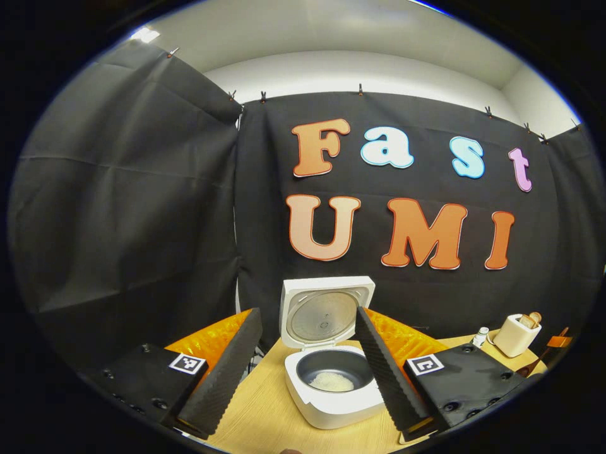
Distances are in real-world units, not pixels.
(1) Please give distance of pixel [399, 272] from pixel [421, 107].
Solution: 894 mm
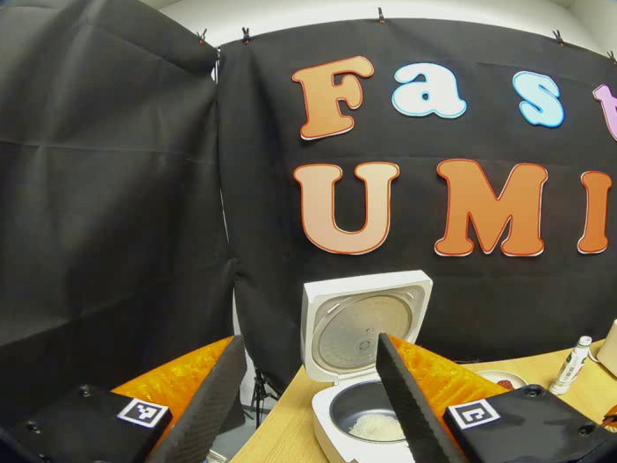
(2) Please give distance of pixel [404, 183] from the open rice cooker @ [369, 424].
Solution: 703 mm
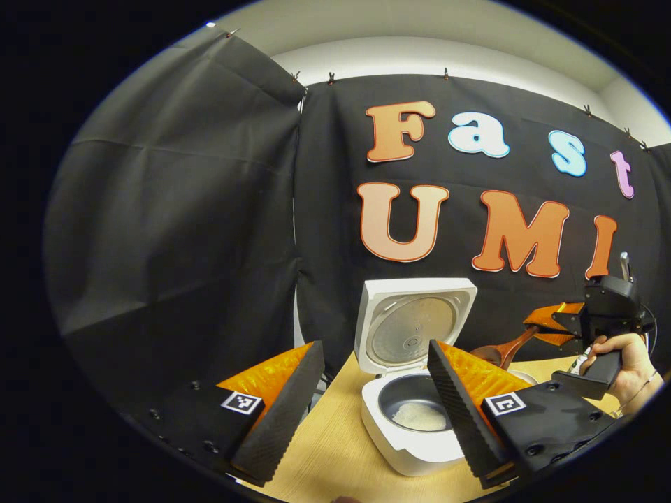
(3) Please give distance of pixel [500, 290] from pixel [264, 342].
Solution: 855 mm
